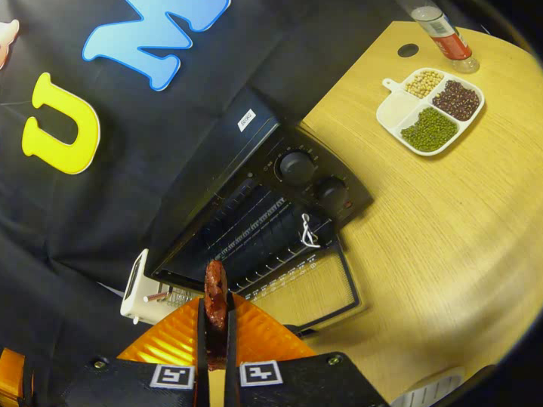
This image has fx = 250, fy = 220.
How far away from the viewer does the surface at <388, 172> sit, in inches? A rough figure will do. Leave out the unit.

13

Can you tell me whether the surface at <226, 335> or the surface at <83, 281> is closer to the camera?

surface at <226, 335>

Is the surface at <111, 301> more in the foreground than the surface at <331, 130>? Reply YES or NO.

NO

